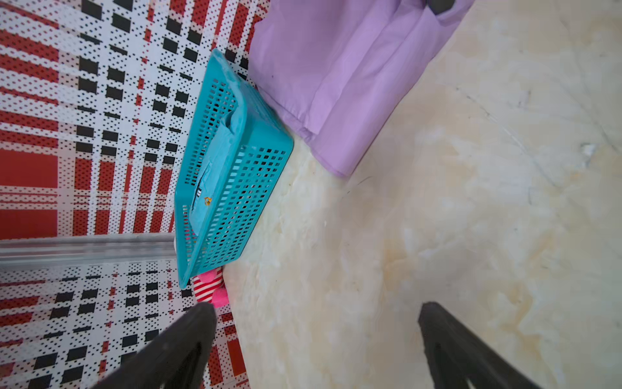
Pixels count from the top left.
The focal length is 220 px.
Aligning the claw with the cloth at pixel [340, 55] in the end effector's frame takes 0.033 metres right and 0.107 metres up.
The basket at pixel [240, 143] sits 0.281 metres from the camera.
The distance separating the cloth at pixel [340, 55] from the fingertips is 0.278 metres.
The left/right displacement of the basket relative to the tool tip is 0.094 metres left.
